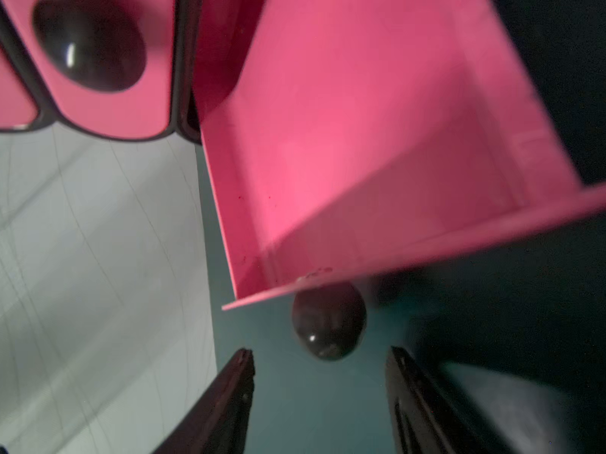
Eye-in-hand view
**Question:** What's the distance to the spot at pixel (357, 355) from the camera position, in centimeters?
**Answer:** 13.1 cm

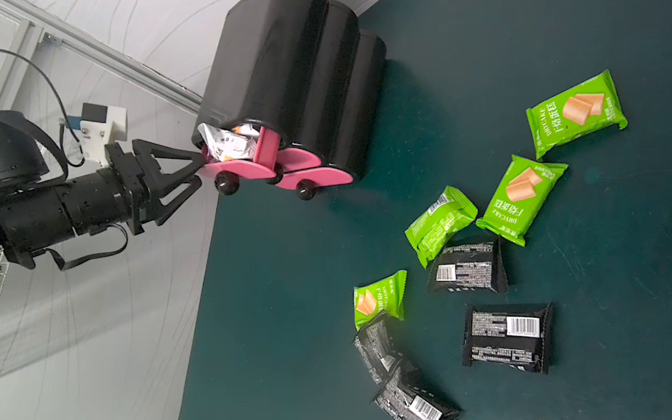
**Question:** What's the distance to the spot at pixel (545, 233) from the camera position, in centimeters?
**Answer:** 33.0 cm

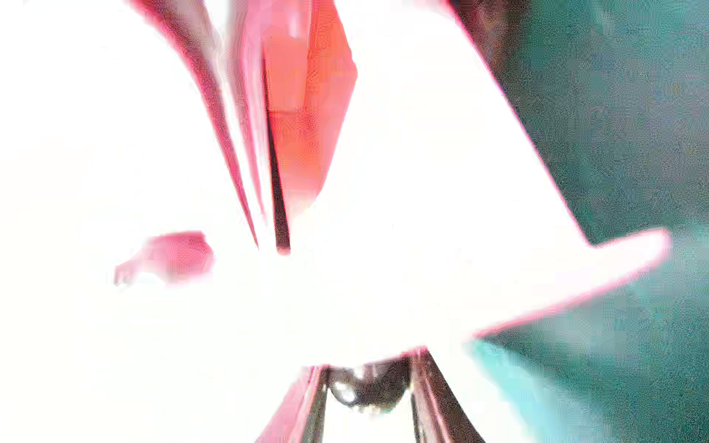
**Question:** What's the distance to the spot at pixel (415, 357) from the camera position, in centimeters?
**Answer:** 8.3 cm

